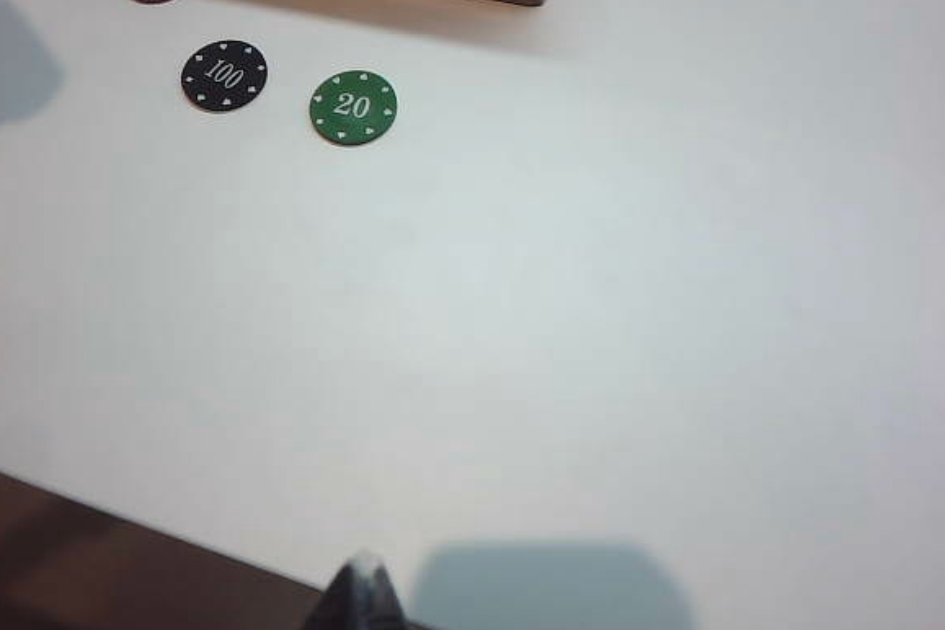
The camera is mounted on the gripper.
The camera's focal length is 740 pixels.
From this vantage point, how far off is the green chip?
326 millimeters
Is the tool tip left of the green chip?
nope
